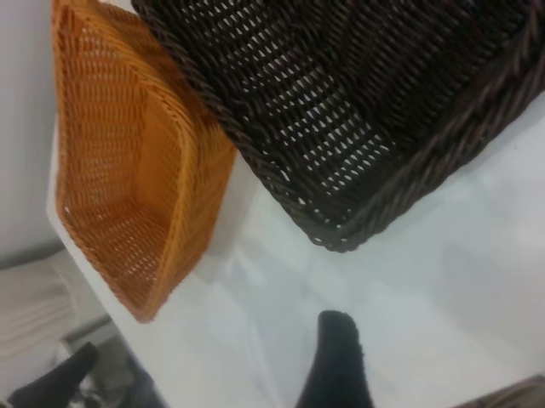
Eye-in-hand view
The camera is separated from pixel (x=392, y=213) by 0.25 metres.
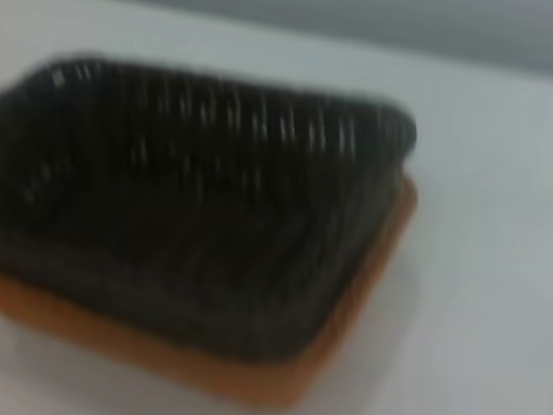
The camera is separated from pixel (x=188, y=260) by 0.57 metres.
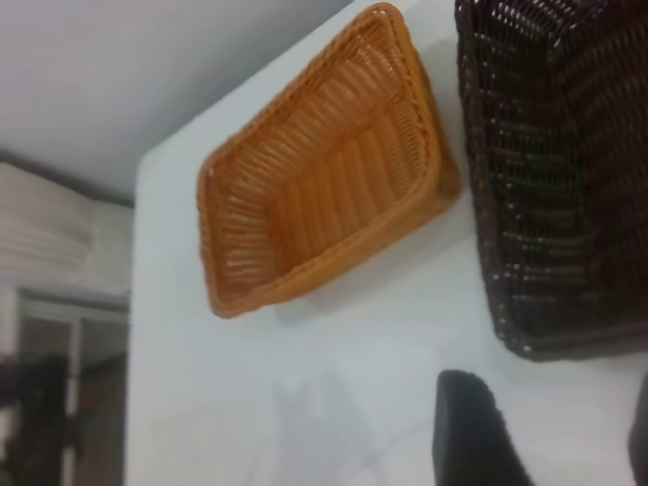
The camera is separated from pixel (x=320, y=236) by 0.62 metres.
